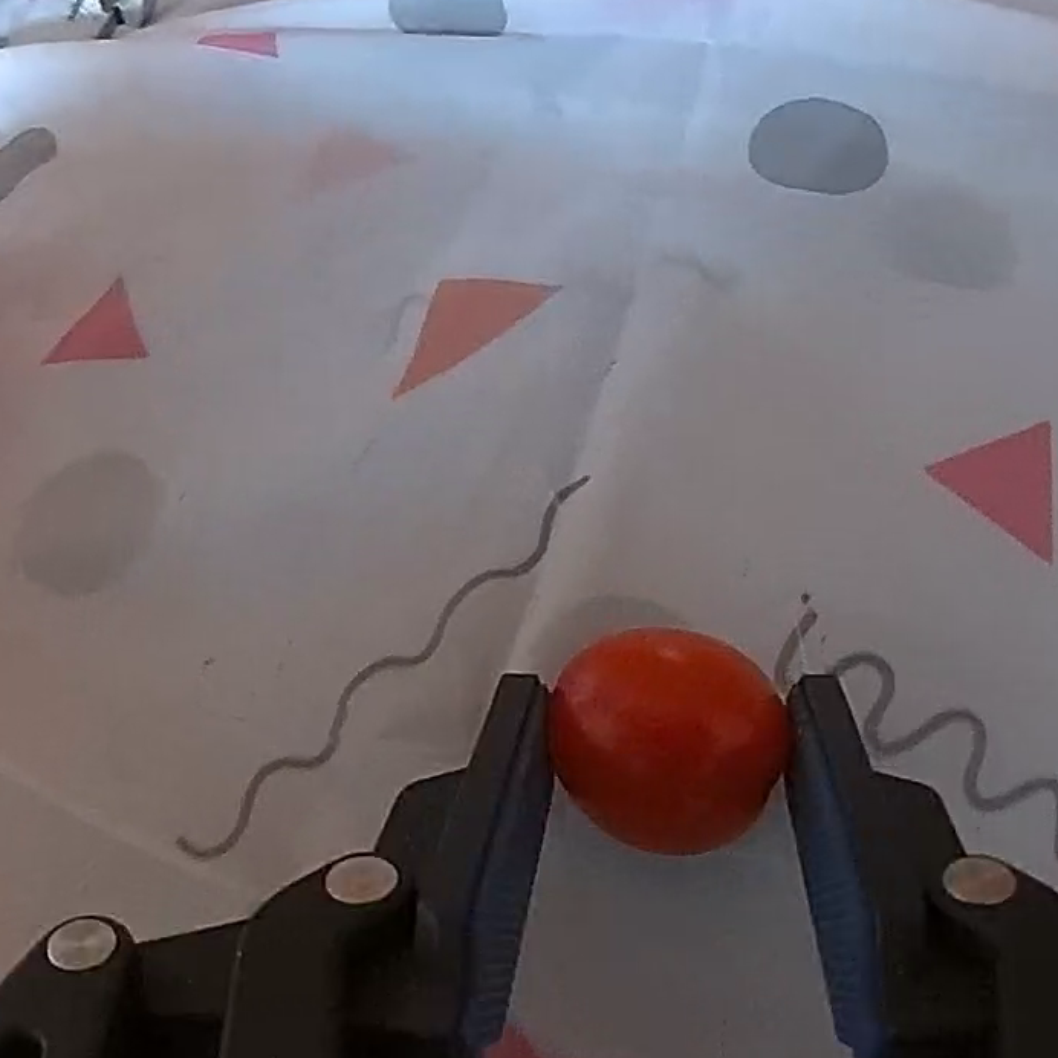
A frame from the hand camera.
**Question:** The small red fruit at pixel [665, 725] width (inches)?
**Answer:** Somewhere near 1.1 in.

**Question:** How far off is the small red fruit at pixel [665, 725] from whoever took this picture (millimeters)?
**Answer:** It's 107 mm away.

